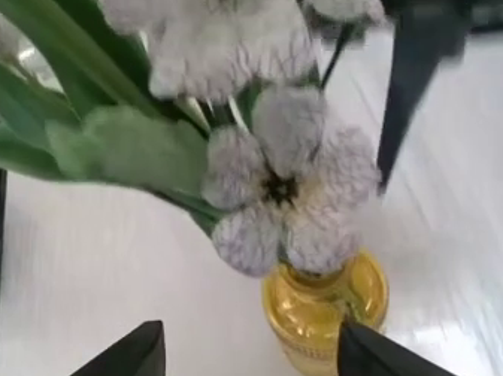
Q: How much distance separates the camera from the white blossoms near [284, 176]?
A: 0.093 metres
Q: In end-effector terms, how much left/right and up/down until the tool tip points at the white blossoms near [284, 176]?
A: Right by 0.004 metres and up by 0.038 metres
